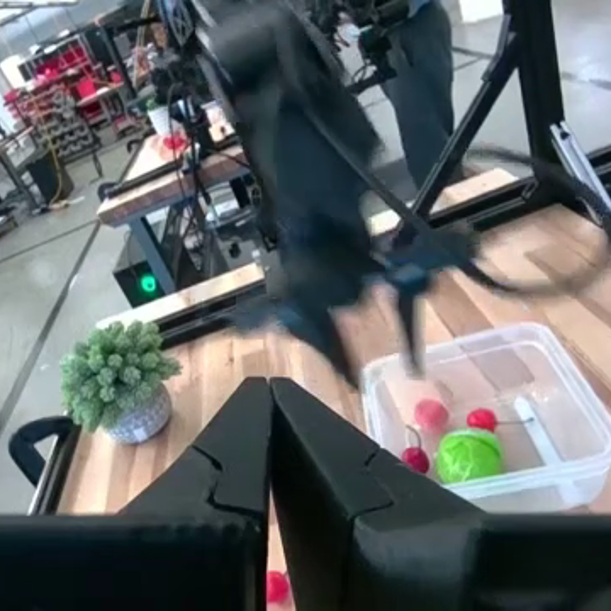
What would you say the width of the plant near 114,367 is?
Answer: 13 cm or so.
The round green ball — depth?
Answer: That's 43 cm.
